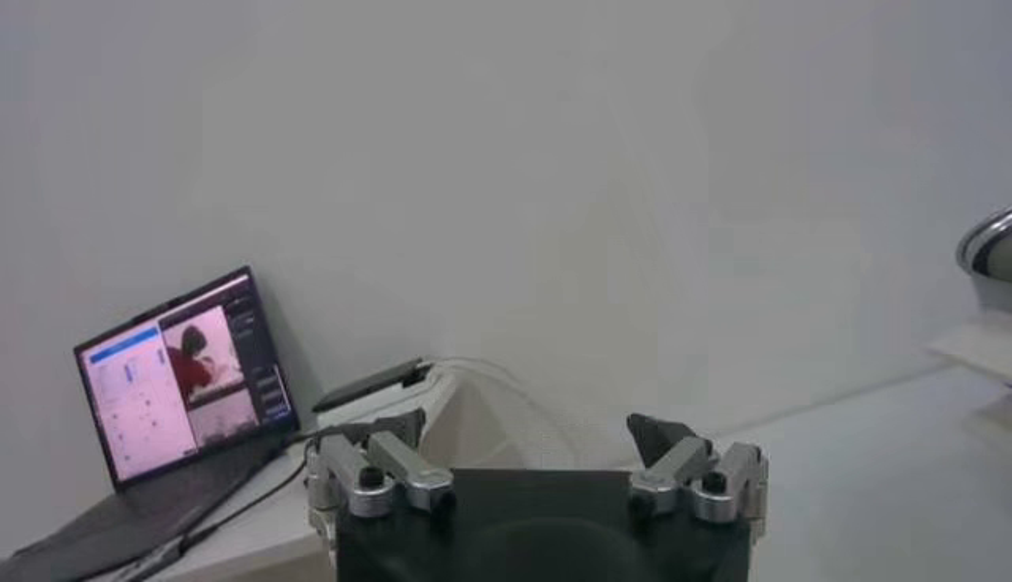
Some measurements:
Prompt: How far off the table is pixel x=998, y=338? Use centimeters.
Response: 19.0 cm

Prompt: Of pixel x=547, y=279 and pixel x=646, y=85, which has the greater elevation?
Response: pixel x=646, y=85

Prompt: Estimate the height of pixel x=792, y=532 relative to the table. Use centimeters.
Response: 0.0 cm

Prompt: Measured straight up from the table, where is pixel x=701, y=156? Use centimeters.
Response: 34.0 cm

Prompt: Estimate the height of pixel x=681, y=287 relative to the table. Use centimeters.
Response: 20.0 cm

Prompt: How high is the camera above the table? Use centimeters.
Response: 36.1 cm

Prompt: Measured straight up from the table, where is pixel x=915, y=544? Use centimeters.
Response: 0.0 cm

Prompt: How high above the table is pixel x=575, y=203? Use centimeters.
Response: 35.0 cm

